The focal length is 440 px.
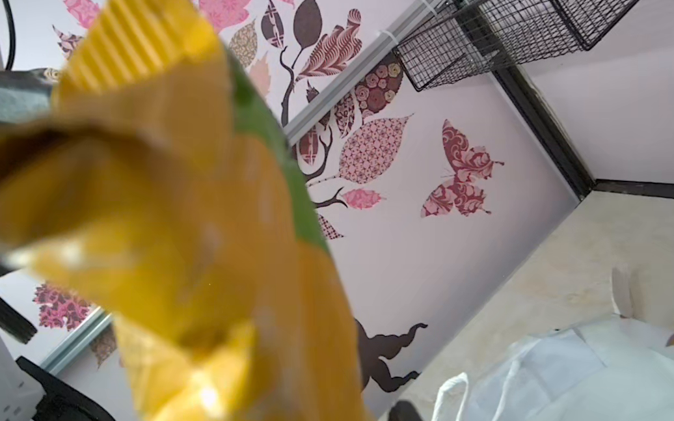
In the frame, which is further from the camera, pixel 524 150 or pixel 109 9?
pixel 524 150

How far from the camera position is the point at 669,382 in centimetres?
28.1

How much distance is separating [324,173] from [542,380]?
1.706 feet

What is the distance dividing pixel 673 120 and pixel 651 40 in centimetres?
12.6

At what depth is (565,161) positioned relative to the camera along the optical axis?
855 millimetres

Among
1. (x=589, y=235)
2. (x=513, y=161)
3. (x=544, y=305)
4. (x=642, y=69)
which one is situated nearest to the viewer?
(x=642, y=69)

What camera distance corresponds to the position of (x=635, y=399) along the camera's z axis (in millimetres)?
309

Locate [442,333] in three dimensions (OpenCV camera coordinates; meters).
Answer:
(0.197, 0.215, 0.861)

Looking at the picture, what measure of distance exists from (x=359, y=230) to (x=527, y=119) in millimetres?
379

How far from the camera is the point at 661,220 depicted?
66.6cm

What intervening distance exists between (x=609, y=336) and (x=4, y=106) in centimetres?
31.8

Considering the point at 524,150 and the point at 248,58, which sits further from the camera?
the point at 524,150

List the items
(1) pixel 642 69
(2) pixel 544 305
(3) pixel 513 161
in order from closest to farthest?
(1) pixel 642 69
(2) pixel 544 305
(3) pixel 513 161

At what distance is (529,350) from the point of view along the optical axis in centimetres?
30.4

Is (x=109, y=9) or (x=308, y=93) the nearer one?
(x=109, y=9)

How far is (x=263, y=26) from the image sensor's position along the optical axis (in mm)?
716

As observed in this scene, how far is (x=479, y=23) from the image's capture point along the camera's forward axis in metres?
0.74

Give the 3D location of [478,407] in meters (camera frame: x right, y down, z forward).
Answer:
(0.092, 0.120, 0.302)

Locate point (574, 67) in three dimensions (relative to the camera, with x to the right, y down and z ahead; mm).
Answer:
(384, -220, 712)

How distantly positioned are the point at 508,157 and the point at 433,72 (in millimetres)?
225

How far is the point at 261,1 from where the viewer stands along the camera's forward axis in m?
0.71

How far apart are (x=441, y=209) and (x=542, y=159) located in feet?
0.75

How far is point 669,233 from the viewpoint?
639 millimetres
